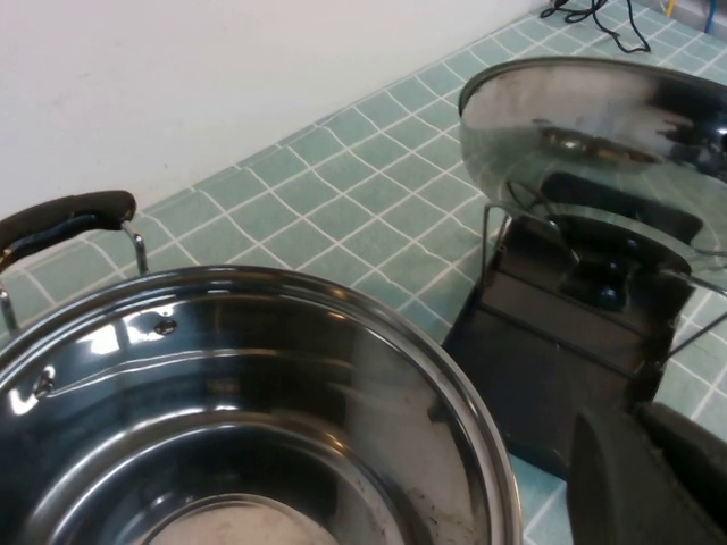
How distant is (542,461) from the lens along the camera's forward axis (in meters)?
0.445

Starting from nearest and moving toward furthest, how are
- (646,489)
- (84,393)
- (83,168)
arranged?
(646,489) → (84,393) → (83,168)

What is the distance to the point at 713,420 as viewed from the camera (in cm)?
49.3

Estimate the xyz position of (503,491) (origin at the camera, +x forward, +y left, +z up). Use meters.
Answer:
(0.301, -0.063, -0.092)

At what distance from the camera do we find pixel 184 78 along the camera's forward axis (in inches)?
18.34

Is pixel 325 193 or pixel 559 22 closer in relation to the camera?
pixel 325 193

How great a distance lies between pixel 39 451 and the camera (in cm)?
33.5

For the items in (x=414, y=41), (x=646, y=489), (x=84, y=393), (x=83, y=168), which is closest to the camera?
(x=646, y=489)

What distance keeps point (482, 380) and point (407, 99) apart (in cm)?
30.3

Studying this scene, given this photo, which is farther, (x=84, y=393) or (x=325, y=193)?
(x=325, y=193)

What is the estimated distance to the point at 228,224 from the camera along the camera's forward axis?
50.8 centimetres

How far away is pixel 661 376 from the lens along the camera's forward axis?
50.3cm

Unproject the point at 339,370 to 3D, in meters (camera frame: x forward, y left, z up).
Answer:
(0.379, 0.011, -0.049)

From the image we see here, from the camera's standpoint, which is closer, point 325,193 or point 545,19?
point 325,193

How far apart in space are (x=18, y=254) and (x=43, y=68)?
13.8 cm

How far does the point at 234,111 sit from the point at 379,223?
13.8 cm

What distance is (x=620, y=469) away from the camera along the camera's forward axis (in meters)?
0.089

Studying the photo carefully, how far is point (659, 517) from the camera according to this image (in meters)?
0.077

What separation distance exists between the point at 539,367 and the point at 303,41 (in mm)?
303

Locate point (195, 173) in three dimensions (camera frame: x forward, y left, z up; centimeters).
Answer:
(52.6, 12.5, 8.3)

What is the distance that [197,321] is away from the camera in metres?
0.364

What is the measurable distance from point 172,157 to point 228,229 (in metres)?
0.066
